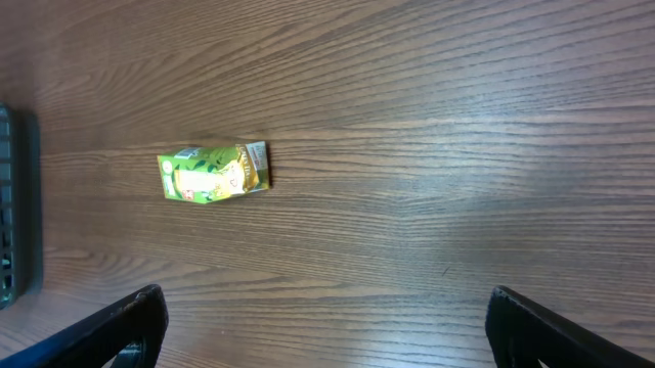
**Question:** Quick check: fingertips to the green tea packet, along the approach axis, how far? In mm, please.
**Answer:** About 253 millimeters

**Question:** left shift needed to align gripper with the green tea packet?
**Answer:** Yes

